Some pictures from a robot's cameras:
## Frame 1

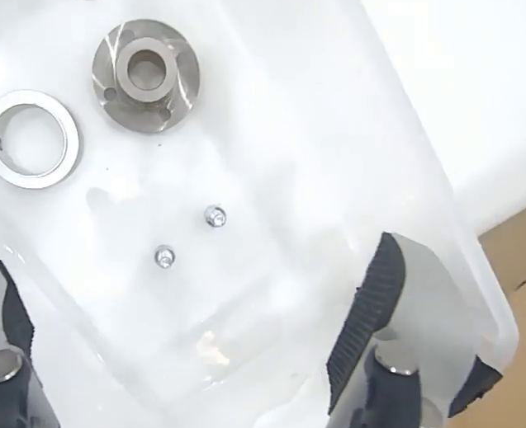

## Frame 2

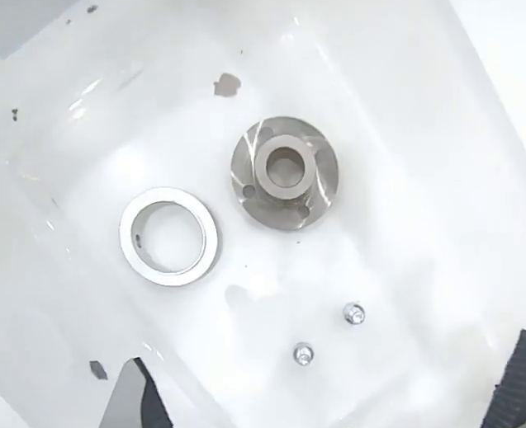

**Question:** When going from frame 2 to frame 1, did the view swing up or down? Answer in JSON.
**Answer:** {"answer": "down"}

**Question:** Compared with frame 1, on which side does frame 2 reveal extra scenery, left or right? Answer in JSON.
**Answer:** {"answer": "left"}

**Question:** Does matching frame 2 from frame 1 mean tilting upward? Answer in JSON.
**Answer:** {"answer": "yes"}

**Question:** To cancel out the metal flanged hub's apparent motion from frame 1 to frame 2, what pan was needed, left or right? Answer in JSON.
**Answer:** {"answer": "right"}

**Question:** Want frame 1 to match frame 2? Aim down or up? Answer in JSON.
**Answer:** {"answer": "up"}

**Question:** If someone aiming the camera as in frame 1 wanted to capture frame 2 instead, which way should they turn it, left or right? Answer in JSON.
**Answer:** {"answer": "left"}

